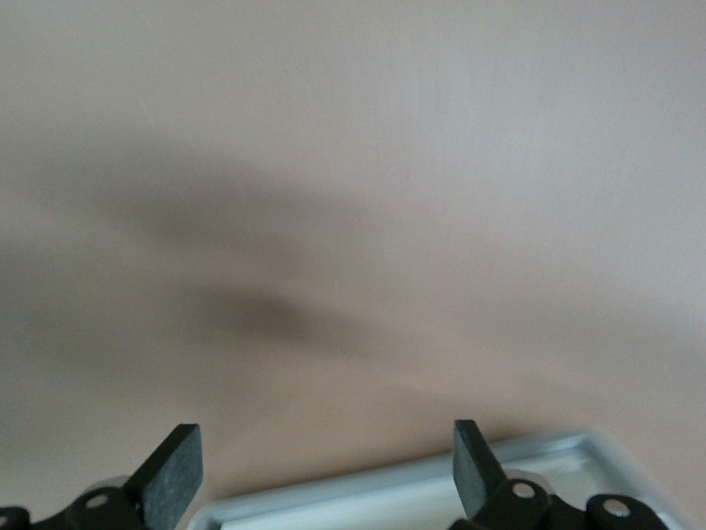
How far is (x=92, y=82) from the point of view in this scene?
22.5 centimetres

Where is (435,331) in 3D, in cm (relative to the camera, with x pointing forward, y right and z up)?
(27.2, 5.0, -3.9)

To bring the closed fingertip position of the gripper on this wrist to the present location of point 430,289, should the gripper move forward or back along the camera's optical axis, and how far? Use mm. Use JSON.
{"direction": "forward", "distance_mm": 100}

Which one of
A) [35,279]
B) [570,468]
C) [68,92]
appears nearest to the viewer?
[68,92]

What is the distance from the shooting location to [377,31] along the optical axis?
222 mm

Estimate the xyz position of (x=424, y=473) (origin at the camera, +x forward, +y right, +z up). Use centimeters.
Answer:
(28.8, 4.6, -13.8)

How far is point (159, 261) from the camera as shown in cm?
25.4

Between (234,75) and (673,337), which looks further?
(673,337)

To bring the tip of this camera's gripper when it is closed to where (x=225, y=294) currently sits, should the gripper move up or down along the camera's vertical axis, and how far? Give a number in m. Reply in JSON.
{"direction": "up", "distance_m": 0.047}

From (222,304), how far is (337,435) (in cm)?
11.9

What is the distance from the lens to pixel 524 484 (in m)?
0.10

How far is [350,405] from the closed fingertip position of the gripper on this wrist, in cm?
12.5

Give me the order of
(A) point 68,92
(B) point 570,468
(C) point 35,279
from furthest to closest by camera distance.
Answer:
(B) point 570,468 → (C) point 35,279 → (A) point 68,92

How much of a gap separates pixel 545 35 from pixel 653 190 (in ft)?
0.36

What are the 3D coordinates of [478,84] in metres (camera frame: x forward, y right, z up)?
(0.231, 0.066, 0.101)

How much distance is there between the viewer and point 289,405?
0.28 m

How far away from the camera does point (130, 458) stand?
11.55 inches

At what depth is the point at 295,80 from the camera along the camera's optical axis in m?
0.23

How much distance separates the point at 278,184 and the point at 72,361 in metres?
0.18

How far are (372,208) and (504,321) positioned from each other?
0.367 feet

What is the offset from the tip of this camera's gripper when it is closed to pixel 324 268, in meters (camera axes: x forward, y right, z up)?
(0.094, -0.009, 0.063)

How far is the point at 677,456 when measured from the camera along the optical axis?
0.31 meters

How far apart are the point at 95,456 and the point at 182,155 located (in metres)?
0.22

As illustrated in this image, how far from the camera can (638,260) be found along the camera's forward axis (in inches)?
10.34

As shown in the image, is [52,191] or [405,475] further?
[405,475]

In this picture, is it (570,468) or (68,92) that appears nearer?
(68,92)

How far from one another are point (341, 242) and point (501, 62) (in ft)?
0.43
